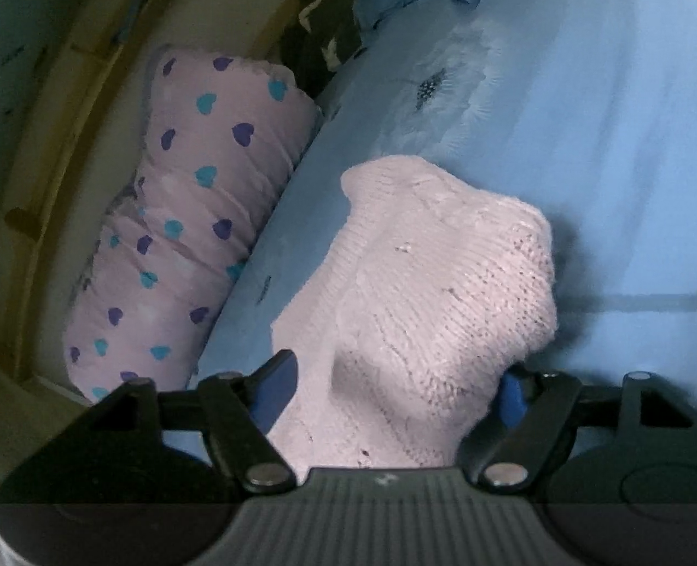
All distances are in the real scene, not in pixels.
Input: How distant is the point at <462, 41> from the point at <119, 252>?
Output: about 774 millimeters
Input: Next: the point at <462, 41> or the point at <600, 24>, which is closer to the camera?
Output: the point at <600, 24>
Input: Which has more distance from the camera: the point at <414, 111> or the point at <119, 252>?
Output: the point at <119, 252>
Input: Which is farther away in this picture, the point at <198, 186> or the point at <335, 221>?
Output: the point at <198, 186>
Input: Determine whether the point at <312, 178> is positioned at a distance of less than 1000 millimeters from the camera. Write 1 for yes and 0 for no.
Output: 1
